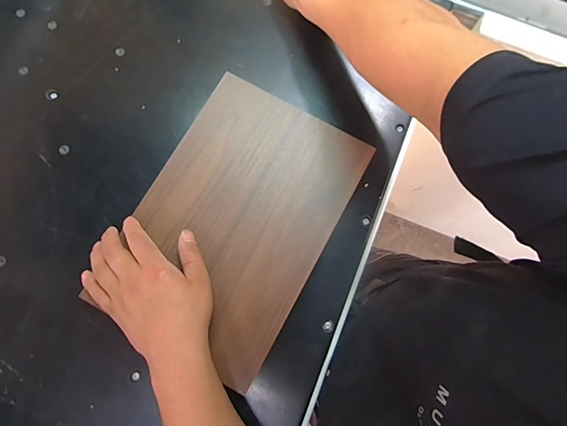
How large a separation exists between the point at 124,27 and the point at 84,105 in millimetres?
114

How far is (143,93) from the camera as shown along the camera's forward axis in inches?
17.18

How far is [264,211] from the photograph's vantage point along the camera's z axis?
39.2 centimetres

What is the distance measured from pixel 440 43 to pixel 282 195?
0.688 feet

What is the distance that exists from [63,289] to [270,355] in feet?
0.773

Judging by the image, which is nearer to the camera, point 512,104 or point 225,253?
point 512,104

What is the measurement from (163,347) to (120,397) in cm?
10.9

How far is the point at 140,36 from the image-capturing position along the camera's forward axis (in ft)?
1.474

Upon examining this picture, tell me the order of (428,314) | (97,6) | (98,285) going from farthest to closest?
(97,6)
(98,285)
(428,314)

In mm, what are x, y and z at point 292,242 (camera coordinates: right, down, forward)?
(10, 32, 388)

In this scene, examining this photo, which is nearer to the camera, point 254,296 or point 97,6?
point 254,296

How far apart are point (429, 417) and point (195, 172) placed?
314mm

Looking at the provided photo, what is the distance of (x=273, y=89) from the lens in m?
0.443

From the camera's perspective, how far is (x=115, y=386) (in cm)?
36.9

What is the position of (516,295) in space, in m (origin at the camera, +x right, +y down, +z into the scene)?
(0.139, 0.050, 0.212)

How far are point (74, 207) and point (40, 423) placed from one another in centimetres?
22.6

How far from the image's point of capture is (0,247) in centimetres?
39.5

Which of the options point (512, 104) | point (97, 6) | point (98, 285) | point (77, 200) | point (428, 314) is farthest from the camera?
point (97, 6)

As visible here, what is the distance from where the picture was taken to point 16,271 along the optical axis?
0.393m

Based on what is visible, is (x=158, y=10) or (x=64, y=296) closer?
(x=64, y=296)

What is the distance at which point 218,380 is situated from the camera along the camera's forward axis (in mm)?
326

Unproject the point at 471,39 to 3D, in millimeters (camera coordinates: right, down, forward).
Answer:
(128, -119, 242)

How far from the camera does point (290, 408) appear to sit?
1.219ft
